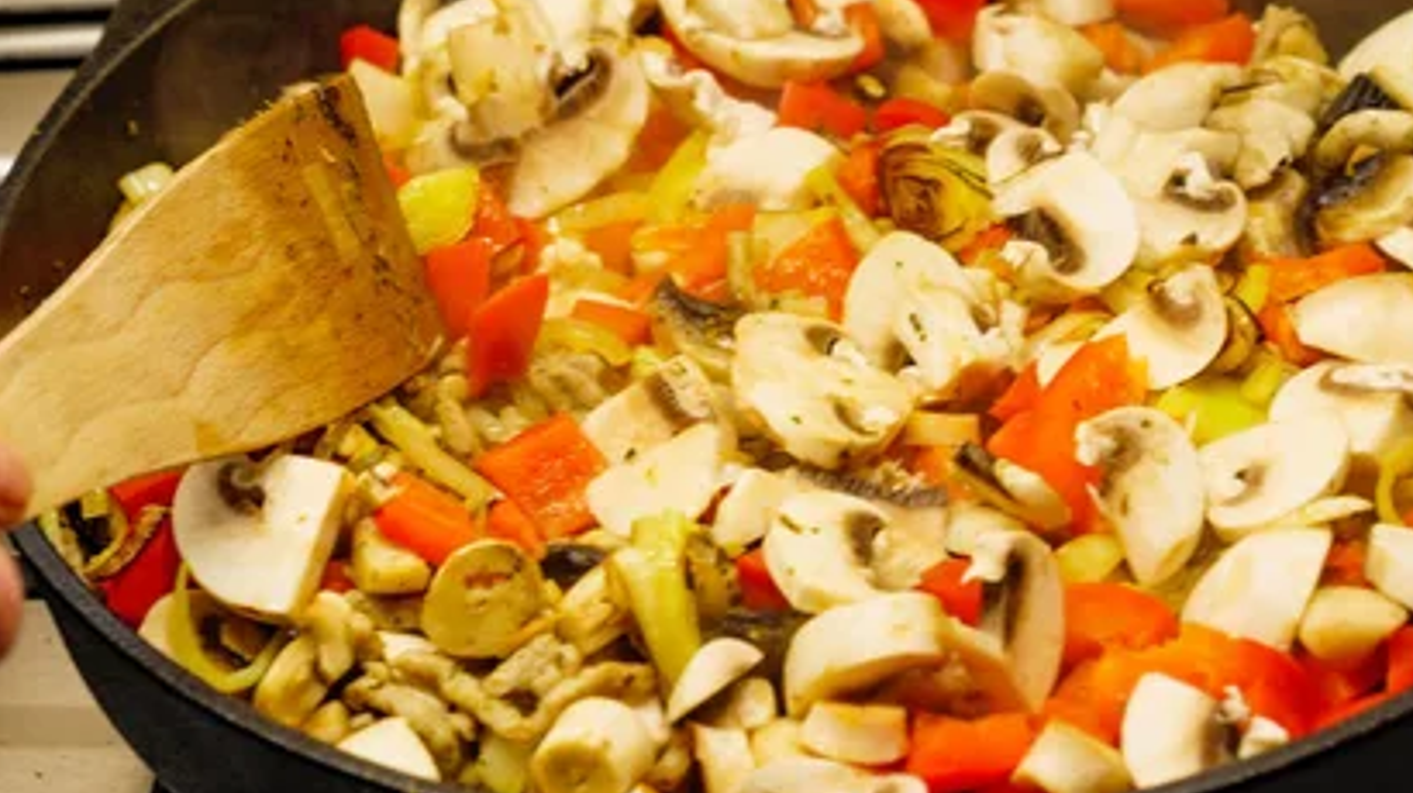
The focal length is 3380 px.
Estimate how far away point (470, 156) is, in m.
0.610
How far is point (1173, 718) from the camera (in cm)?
49.9
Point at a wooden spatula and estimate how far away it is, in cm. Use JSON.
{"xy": [222, 308], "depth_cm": 53.0}
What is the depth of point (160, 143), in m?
0.611
